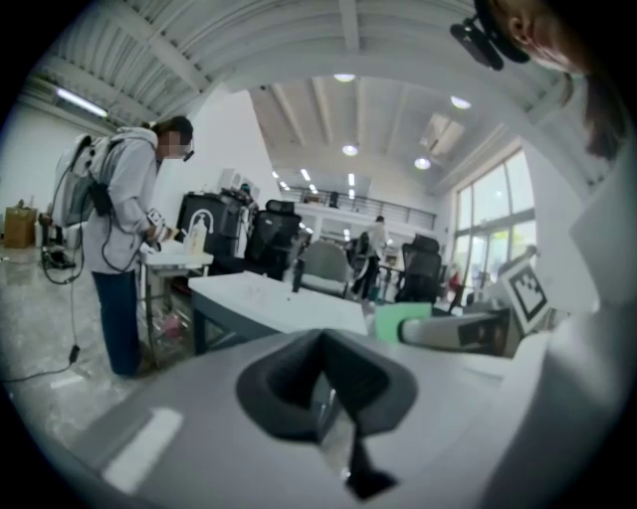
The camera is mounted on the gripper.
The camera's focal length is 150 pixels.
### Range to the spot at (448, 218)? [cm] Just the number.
480.5

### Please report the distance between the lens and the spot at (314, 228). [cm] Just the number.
626.7

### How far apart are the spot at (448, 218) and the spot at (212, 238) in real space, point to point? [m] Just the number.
7.179

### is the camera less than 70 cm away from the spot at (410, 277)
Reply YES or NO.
NO

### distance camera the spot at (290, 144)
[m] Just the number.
6.106

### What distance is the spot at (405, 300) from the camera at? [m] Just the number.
1.274

